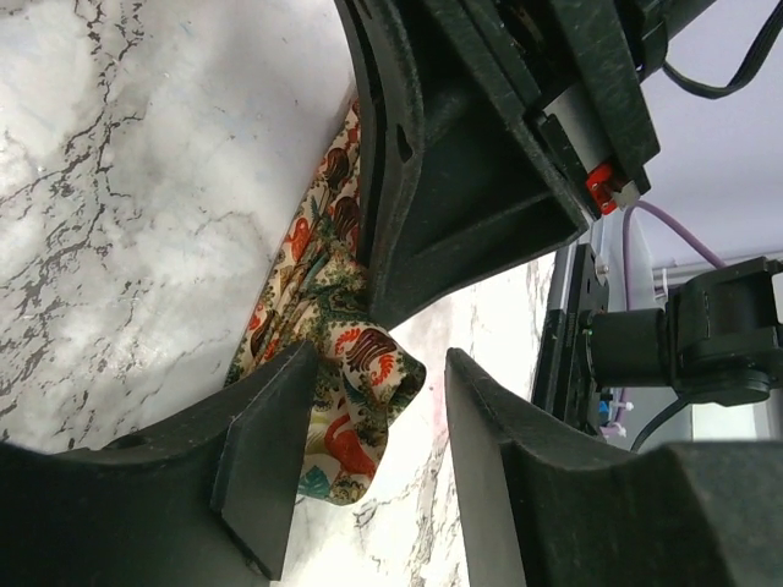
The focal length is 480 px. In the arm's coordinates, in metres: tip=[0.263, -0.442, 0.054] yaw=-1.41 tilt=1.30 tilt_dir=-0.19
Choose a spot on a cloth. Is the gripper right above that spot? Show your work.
Cloth: pixel (313, 294)
Spot straight below the gripper: (374, 359)
Error right in the image ≈ -0.007 m
Error up in the image ≈ 0.023 m
Image right, in the arm's axes = (cos(yaw), sin(yaw)) = (cos(-1.41), sin(-1.41)) = (0.160, -0.987)
Image up, in the arm's axes = (-sin(yaw), cos(yaw)) = (0.987, 0.160)
Move = error right × image right + error up × image up = -0.007 × (0.160, -0.987) + 0.023 × (0.987, 0.160) = (0.022, 0.011) m
New position = tip + move = (0.263, -0.442) + (0.022, 0.011) = (0.285, -0.431) m
Length of the move = √(0.022² + 0.011²) = 0.025 m
Lined up (within 0.02 m)? 0.025 ≥ 0.02, so no
